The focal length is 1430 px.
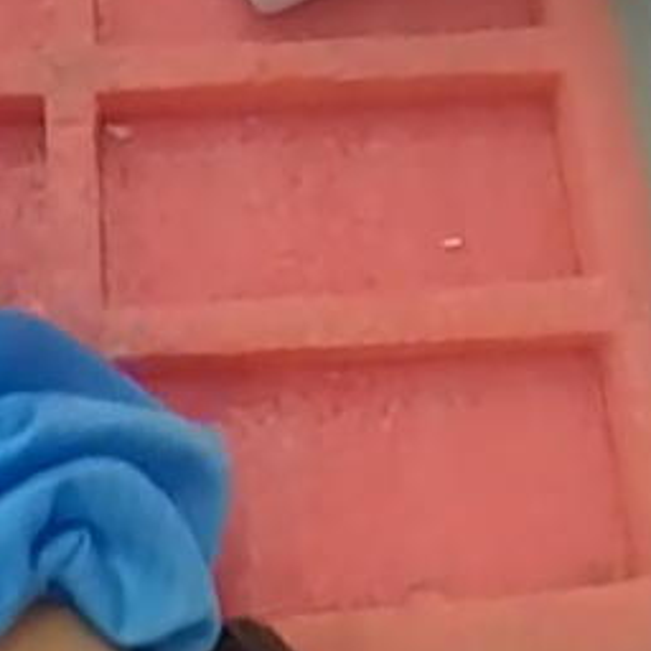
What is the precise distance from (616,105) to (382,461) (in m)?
0.13

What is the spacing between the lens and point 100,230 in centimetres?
40.7

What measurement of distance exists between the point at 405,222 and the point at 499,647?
122 mm

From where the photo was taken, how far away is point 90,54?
0.41 meters

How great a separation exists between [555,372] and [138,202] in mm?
131

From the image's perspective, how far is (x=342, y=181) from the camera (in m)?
0.42

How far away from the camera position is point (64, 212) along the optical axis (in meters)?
0.40

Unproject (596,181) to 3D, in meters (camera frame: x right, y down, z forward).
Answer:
(0.079, -0.042, 0.417)

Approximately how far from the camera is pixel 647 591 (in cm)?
37.8

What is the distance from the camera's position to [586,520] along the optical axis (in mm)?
392

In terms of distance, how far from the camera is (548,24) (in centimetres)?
43.5

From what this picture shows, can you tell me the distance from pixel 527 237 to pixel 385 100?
59mm

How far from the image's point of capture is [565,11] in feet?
1.42

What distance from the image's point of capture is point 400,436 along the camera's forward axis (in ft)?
1.32

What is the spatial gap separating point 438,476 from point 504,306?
5.0 cm

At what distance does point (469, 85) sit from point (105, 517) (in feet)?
0.65

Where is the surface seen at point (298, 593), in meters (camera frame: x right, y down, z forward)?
(-0.007, 0.069, 0.381)

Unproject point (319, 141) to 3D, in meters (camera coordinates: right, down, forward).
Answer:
(-0.002, -0.055, 0.426)
